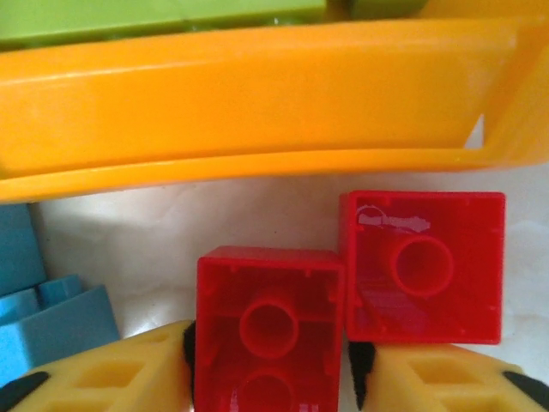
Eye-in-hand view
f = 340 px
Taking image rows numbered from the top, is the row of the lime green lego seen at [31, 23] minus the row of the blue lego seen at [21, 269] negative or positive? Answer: negative
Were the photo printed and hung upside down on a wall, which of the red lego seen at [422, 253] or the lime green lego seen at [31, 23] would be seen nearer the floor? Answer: the lime green lego
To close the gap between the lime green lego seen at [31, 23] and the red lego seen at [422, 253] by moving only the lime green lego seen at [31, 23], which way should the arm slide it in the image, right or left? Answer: right
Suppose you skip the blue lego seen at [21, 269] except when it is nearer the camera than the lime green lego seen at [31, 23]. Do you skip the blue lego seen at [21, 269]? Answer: yes
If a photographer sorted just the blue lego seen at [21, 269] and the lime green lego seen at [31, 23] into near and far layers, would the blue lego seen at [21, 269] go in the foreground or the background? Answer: the background
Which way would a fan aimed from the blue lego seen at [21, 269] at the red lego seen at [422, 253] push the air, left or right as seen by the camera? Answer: right
